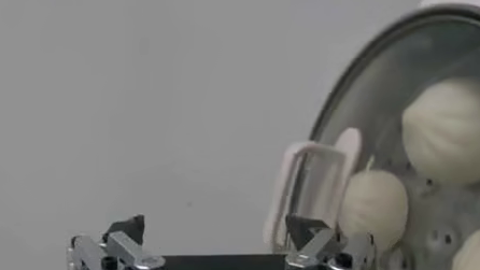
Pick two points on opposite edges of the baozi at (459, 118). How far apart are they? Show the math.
Physical size ≈ 7.3 cm
Edges: (459, 79), (459, 183)
Size in pixels = 183 - 79 = 104 px
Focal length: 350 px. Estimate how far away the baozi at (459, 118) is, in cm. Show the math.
Distance from the camera = focal length · physical size / size in pixels = 350 · 7.3 / 104 = 24.6 cm
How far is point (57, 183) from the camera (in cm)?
56.0
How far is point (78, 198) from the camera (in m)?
0.563
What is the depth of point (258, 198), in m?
0.576
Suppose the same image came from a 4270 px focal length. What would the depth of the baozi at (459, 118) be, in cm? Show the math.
Distance from the camera = focal length · physical size / size in pixels = 4270 · 7.3 / 104 = 299.7 cm
